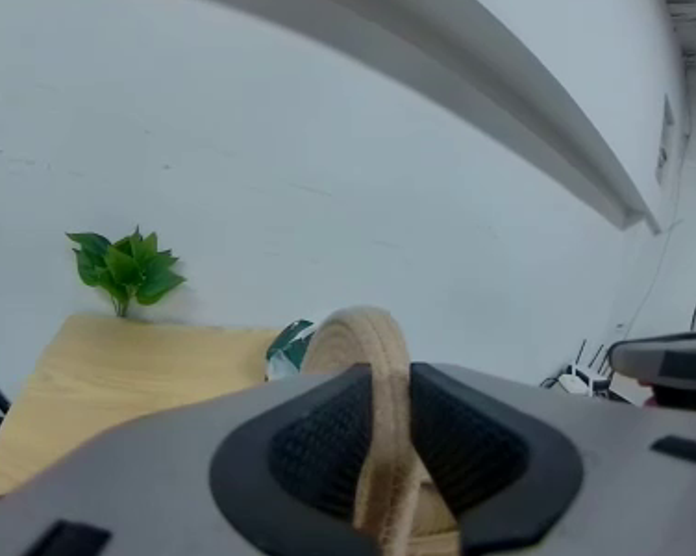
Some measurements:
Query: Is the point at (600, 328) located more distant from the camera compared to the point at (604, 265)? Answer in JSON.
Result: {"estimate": true}
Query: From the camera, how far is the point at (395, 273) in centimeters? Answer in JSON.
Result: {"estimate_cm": 69.3}
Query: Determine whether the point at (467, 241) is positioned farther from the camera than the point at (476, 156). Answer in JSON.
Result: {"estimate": true}
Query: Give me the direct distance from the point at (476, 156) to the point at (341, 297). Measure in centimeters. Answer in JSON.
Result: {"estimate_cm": 51.1}
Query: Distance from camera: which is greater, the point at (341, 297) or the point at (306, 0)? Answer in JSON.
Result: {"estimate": "point at (341, 297)"}
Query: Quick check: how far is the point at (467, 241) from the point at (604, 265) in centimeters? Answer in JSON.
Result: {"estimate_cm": 129.3}
